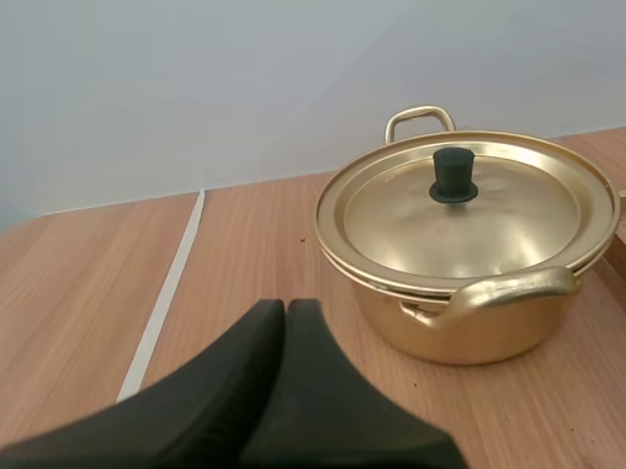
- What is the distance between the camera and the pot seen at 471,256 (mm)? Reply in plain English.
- In this image, the depth of the pot seen at 471,256 is roughly 236 millimeters.
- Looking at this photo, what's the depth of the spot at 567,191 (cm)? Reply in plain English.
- The estimated depth of the spot at 567,191 from the camera is 27.0 centimeters.
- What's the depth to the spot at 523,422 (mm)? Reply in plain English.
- The depth of the spot at 523,422 is 234 millimeters.
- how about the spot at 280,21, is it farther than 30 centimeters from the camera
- yep
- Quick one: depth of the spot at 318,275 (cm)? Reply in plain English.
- The spot at 318,275 is at a depth of 36.3 centimeters.
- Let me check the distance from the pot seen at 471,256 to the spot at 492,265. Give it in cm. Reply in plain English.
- The 3D distance between the pot seen at 471,256 and the spot at 492,265 comes to 1.1 centimeters.
